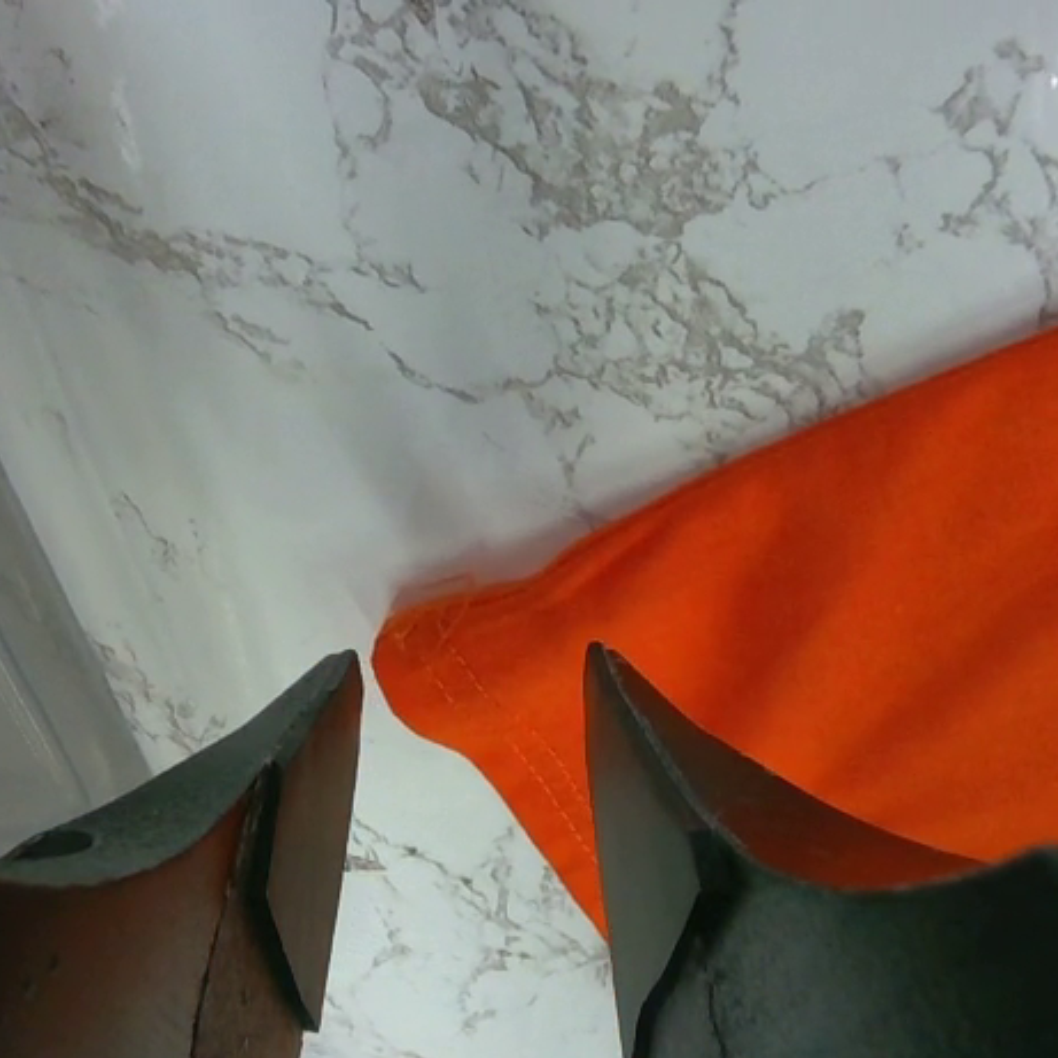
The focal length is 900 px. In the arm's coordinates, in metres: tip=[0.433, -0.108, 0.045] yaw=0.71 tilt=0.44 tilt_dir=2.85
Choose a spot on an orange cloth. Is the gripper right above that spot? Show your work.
Orange cloth: at (928, 607)
Spot straight below the gripper: (499, 597)
Error right in the image: about 0.074 m
Error up in the image: about 0.005 m
Image right, in the arm's axes = (cos(yaw), sin(yaw)) = (cos(0.71), sin(0.71)) = (0.758, 0.652)
Image up, in the arm's axes = (-sin(yaw), cos(yaw)) = (-0.652, 0.758)
Move = error right * image right + error up * image up = 0.074 * (0.758, 0.652) + 0.005 * (-0.652, 0.758) = (0.053, 0.052) m
Target = tip + move = (0.433, -0.108) + (0.053, 0.052) = (0.486, -0.056) m
Length of the move = sqrt(0.053^2 + 0.052^2) = 0.074 m
Lined up (within 0.02 m)? 0.074 >= 0.02, so no
